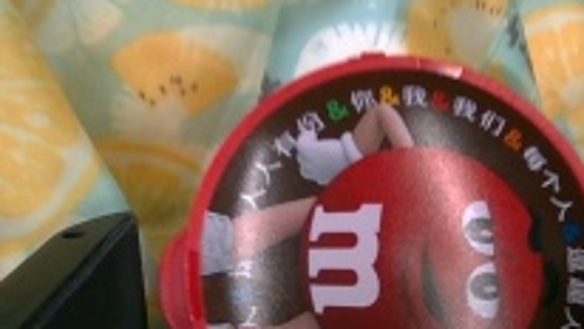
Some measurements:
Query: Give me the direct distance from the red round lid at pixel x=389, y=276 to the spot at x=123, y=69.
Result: approx. 9.2 cm
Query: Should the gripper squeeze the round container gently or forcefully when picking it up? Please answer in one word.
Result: Gently
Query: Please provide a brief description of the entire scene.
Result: A round item with a red rim and a dark brown face, decorated with a red cartoon character and Chinese lettering, lies in front of a surface with a pale green and yellow citrus pattern. A black object, probably part of the gripper, extends into view from the lower left corner.
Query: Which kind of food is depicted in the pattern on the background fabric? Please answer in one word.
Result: Fruit
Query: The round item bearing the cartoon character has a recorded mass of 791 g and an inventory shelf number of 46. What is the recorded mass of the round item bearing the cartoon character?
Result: 791 g
